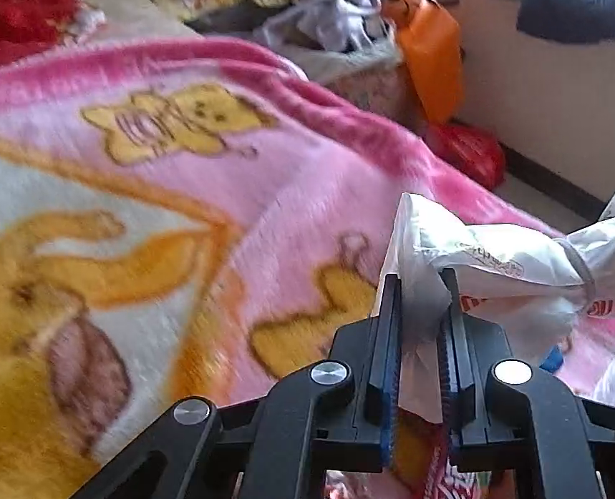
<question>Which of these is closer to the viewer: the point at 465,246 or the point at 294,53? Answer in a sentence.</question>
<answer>The nearer one is the point at 465,246.</answer>
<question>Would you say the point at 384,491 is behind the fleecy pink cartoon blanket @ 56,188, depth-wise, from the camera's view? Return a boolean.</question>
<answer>false</answer>
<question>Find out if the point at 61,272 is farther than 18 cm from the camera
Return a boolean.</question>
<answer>true</answer>
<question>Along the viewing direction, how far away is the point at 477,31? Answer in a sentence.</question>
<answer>It's roughly 141.0 cm from the lens.</answer>
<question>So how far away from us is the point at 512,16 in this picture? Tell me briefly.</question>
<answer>About 128.9 cm from the camera.</answer>
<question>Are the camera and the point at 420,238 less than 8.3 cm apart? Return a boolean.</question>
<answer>false</answer>
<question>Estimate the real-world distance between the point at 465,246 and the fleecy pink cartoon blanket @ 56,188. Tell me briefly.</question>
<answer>~34.9 cm</answer>
